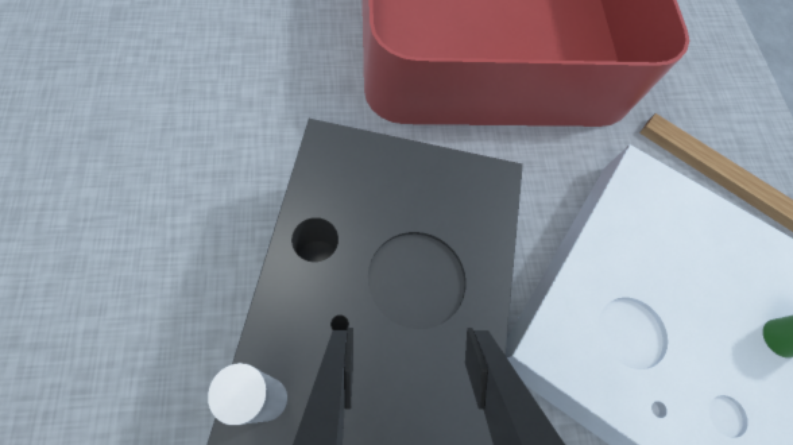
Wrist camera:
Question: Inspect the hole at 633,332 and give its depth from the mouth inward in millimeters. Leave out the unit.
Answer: 4

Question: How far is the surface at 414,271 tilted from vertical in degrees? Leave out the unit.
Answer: 90

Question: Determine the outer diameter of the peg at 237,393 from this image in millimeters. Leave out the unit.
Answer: 16

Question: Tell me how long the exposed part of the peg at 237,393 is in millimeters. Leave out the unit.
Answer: 63

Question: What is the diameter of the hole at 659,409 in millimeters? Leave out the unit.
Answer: 8

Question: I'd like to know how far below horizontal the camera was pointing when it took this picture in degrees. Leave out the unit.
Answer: 68

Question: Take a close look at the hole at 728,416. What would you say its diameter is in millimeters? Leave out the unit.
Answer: 19

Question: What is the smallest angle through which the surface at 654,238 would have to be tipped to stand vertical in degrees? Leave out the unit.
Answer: 90

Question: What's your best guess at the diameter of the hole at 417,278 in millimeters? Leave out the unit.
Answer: 43

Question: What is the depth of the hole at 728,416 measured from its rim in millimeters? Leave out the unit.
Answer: 4

